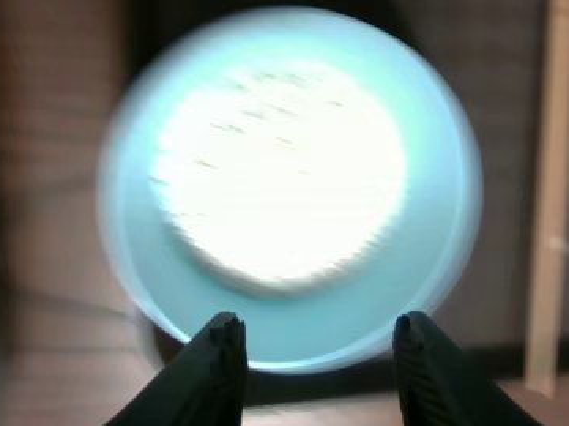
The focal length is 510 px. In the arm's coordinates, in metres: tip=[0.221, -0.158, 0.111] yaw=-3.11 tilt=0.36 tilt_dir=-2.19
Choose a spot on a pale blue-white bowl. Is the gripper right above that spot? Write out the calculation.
Pale blue-white bowl: at (322, 328)
Going straight down, the gripper lands at: (247, 192)
Error right in the picture ≈ 0.027 m
Error up in the picture ≈ -0.054 m
Picture right, in the arm's axes = (cos(yaw), sin(yaw)) = (cos(-3.11), sin(-3.11)) = (-1.000, -0.032)
Picture up, in the arm's axes = (-sin(yaw), cos(yaw)) = (0.032, -1.000)
Move = error right * picture right + error up * picture up = 0.027 * (-1.000, -0.032) + (-0.054) * (0.032, -1.000) = (-0.029, 0.053) m
Target = tip + move = (0.221, -0.158) + (-0.029, 0.053) = (0.192, -0.105) m
Length of the move = sqrt((-0.029)^2 + 0.053^2) = 0.060 m
Lined up (within 0.02 m)? 0.060 >= 0.02, so no
